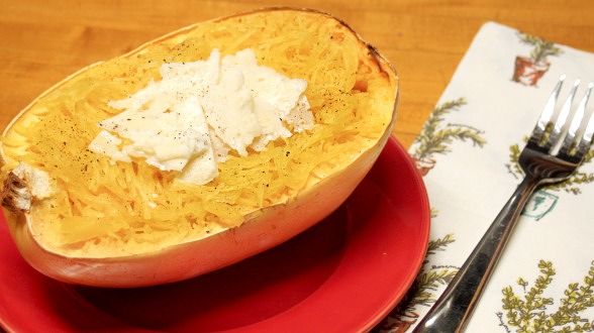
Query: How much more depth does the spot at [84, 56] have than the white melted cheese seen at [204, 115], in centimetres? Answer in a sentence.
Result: Depth-wise, the spot at [84, 56] exceeds the white melted cheese seen at [204, 115] by 16.8 cm.
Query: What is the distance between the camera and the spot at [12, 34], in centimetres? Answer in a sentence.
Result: The camera is separated from the spot at [12, 34] by 67.6 cm.
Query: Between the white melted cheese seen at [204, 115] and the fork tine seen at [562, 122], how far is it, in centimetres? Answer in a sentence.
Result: The 3D distance between the fork tine seen at [562, 122] and the white melted cheese seen at [204, 115] comes to 20.6 cm.
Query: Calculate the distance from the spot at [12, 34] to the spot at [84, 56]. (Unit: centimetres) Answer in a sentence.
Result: The spot at [12, 34] and the spot at [84, 56] sit about 4.7 cm from each other.
